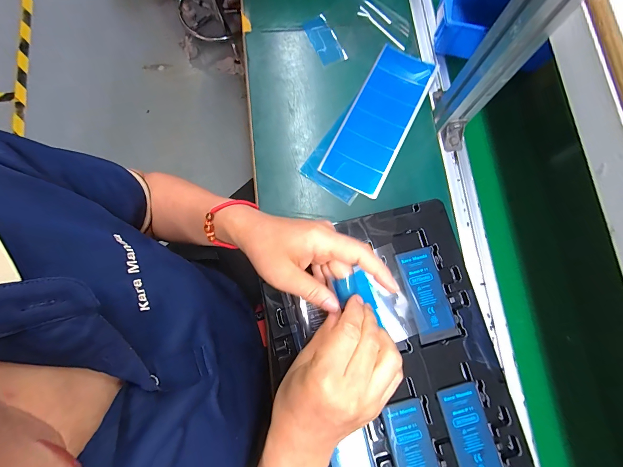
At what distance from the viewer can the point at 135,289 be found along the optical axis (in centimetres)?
23.6

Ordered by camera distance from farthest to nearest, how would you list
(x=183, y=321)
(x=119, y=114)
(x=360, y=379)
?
(x=119, y=114) → (x=183, y=321) → (x=360, y=379)

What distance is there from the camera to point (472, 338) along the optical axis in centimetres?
33.2

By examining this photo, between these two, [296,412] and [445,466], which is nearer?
[296,412]

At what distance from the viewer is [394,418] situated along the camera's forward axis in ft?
0.992

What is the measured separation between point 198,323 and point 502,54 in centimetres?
43.5

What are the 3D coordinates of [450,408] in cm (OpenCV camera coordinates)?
(14.4, 18.1, 30.5)

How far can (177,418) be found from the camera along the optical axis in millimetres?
226

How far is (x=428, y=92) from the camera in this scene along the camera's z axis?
49.0 cm

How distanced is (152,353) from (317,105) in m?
0.421

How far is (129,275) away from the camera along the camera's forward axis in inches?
9.34

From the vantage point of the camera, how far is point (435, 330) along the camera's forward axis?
1.054ft

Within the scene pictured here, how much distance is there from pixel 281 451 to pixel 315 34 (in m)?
0.591

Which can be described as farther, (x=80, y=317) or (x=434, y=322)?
(x=434, y=322)

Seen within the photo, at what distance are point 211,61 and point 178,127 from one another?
0.350m

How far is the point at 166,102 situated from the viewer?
138.4 cm

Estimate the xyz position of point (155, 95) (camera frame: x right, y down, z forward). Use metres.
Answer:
(-0.718, -0.640, 1.361)

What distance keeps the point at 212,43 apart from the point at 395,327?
1.431 metres

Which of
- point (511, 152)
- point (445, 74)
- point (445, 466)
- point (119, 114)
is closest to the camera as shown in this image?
point (445, 466)

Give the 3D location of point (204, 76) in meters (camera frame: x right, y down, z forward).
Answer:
(-0.490, -0.719, 1.347)

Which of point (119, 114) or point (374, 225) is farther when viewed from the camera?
point (119, 114)

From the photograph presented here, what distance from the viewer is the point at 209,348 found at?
0.283m

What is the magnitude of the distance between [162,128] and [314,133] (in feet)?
4.154
